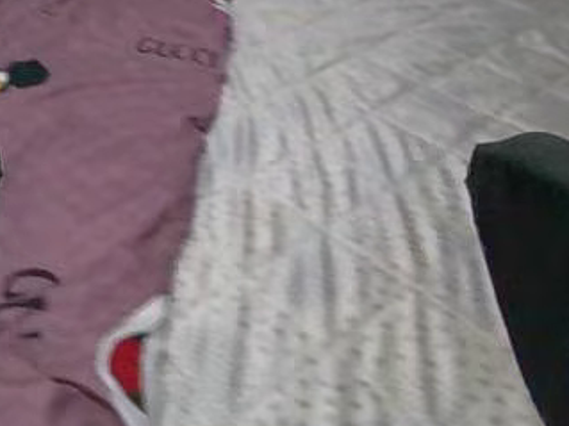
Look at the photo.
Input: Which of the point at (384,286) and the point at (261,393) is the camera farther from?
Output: the point at (384,286)
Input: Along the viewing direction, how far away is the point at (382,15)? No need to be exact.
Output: about 101 cm
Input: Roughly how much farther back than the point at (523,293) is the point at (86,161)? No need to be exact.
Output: about 58 cm
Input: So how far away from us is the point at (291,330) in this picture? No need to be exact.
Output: about 59 cm
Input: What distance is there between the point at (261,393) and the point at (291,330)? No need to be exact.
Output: about 6 cm
